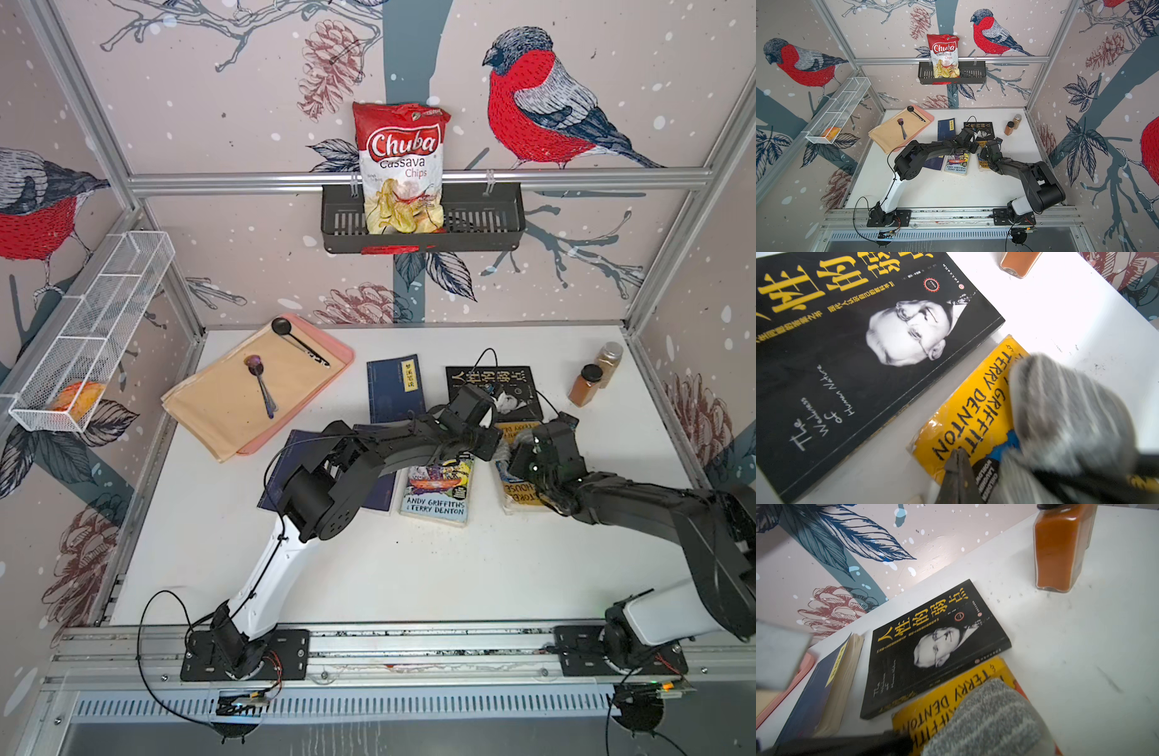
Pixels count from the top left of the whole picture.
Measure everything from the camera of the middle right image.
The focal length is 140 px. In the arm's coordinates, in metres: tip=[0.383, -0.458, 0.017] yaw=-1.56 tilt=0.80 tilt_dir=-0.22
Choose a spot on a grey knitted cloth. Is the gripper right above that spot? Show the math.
Grey knitted cloth: at (1061, 405)
Spot straight below the gripper: (955, 454)
Gap right in the image: about 0.056 m
Gap up in the image: about 0.029 m
Image right, in the arm's axes = (cos(yaw), sin(yaw)) = (cos(-1.56), sin(-1.56)) = (0.011, -1.000)
Image up, in the arm's axes = (-sin(yaw), cos(yaw)) = (1.000, 0.011)
Move = gap right * image right + gap up * image up = 0.056 * (0.011, -1.000) + 0.029 * (1.000, 0.011) = (0.030, -0.056) m
Goal = tip + move = (0.383, -0.458) + (0.030, -0.056) = (0.413, -0.514) m
Distance to move = sqrt(0.030^2 + (-0.056)^2) = 0.064 m
Lined up (within 0.02 m)? 0.064 >= 0.02, so no
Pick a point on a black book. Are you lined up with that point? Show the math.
Black book: at (843, 350)
Spot straight below the gripper: (955, 454)
Gap right in the image: about -0.080 m
Gap up in the image: about 0.065 m
Image right, in the arm's axes = (cos(yaw), sin(yaw)) = (cos(-1.56), sin(-1.56)) = (0.011, -1.000)
Image up, in the arm's axes = (-sin(yaw), cos(yaw)) = (1.000, 0.011)
Move = gap right * image right + gap up * image up = -0.080 * (0.011, -1.000) + 0.065 * (1.000, 0.011) = (0.064, 0.081) m
Goal = tip + move = (0.383, -0.458) + (0.064, 0.081) = (0.447, -0.377) m
Distance to move = sqrt(0.064^2 + 0.081^2) = 0.103 m
Lined up (within 0.02 m)? 0.103 >= 0.02, so no
